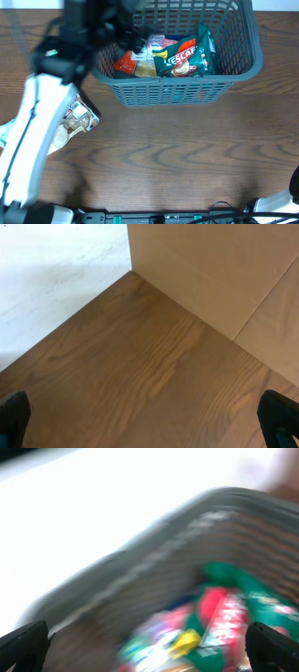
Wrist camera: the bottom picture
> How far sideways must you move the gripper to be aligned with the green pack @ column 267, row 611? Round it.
The side offset from the fingertips to the green pack @ column 267, row 611 works out to 18 centimetres right.
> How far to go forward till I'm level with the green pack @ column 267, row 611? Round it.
The remaining forward travel before the fingers are even with the green pack @ column 267, row 611 is 17 centimetres.
